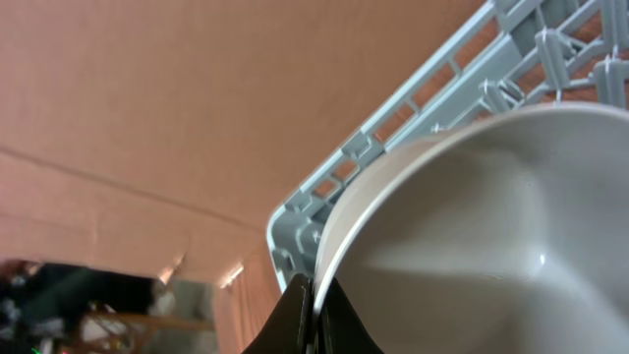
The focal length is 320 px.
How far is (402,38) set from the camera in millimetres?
385

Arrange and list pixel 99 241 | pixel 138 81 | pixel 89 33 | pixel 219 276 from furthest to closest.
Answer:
1. pixel 219 276
2. pixel 99 241
3. pixel 138 81
4. pixel 89 33

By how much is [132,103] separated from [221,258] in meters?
0.286

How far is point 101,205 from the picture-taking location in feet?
1.215

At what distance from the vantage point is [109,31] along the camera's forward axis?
0.271 meters

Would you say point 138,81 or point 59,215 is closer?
point 138,81

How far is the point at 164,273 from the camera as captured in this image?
485 mm

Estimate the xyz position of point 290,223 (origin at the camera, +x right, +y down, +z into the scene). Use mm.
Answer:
(-30, 54, 382)

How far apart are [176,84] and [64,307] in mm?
1421

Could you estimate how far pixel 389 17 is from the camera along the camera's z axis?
36.2 centimetres

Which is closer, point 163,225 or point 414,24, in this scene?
point 414,24

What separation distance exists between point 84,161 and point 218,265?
0.867 feet

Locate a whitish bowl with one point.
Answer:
(491, 237)

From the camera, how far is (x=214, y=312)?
56.0 cm

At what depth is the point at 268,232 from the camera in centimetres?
37.2

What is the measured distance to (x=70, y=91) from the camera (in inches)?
11.32

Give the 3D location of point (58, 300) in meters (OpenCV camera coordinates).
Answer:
(-1.033, 0.491, 1.269)

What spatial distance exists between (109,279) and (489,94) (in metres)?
1.634
